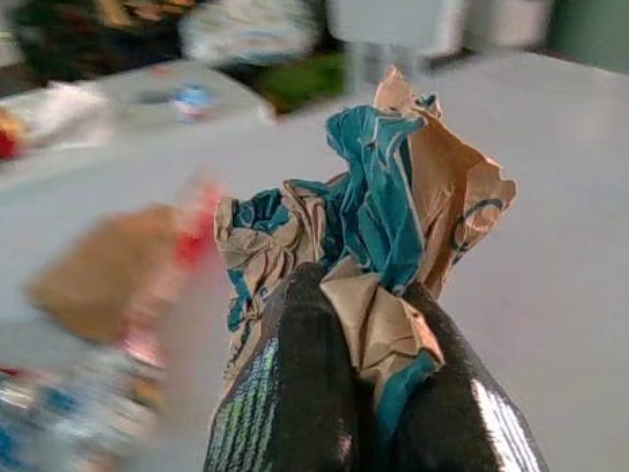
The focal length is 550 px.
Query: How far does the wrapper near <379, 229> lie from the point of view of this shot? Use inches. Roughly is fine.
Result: The distance from the camera to the wrapper near <379, 229> is 3 in.
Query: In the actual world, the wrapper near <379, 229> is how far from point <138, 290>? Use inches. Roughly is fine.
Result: The real-world distance between the wrapper near <379, 229> and point <138, 290> is approximately 8 in.
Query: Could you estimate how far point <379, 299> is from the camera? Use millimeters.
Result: The estimated depth of point <379, 299> from the camera is 72 mm.
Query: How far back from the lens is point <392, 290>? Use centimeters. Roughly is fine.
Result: The camera sees point <392, 290> at a depth of 8 cm.
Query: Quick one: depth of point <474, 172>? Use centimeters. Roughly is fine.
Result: From the lens, point <474, 172> is about 9 cm away.
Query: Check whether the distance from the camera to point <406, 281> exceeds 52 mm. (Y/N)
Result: Y
